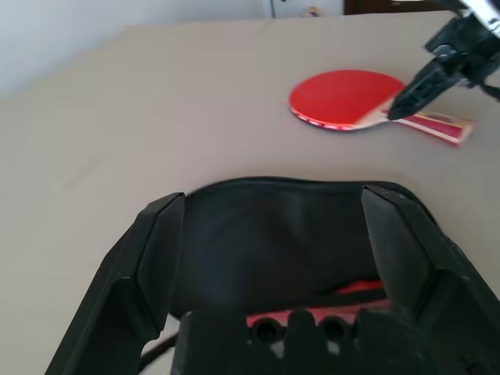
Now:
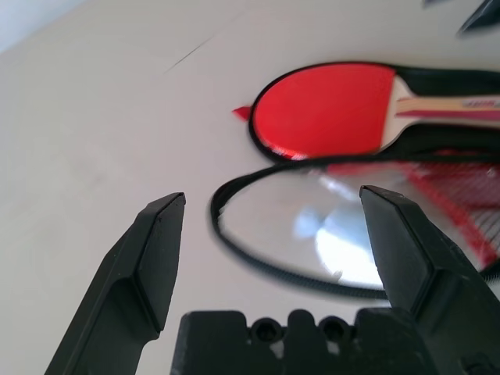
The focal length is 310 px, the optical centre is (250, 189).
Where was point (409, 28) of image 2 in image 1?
[286, 133]
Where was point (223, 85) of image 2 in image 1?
[105, 205]
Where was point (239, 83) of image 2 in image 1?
[123, 201]
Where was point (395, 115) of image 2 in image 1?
moved
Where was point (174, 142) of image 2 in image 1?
[41, 284]
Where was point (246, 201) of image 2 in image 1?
hidden
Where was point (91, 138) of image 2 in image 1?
out of view
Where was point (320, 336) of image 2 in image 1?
on the gripper
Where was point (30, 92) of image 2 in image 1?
out of view
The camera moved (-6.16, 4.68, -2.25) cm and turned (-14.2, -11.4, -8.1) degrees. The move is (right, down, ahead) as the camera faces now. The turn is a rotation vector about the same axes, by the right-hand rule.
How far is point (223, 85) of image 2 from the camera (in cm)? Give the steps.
Match in image 1: (105, 205)
Lens distortion: small
Corrected for the turn = (105, 205) rotated by (14.2, 11.4, 8.1) degrees = (177, 113)
Shift in x = 177 - 223 = -46 px
Pixels from centre = 177 - 250 = -73 px
Depth = (focal length * move right - pixels from centre * move ahead) / shift = (310 * (-6.16) - (-73) * (-2.25)) / (-46) = (-1909.6 - 164.25) / (-46) = -2073.85 / (-46) = 45.1 cm
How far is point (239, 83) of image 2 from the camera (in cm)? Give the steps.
Match in image 1: (123, 201)
Lens distortion: small
Corrected for the turn = (123, 201) rotated by (14.2, 11.4, 8.1) degrees = (193, 111)
Shift in x = 193 - 239 = -46 px
Pixels from centre = 193 - 250 = -57 px
Depth = (focal length * move right - pixels from centre * move ahead) / shift = (310 * (-6.16) - (-57) * (-2.25)) / (-46) = (-1909.6 - 128.25) / (-46) = -2037.85 / (-46) = 44.3 cm
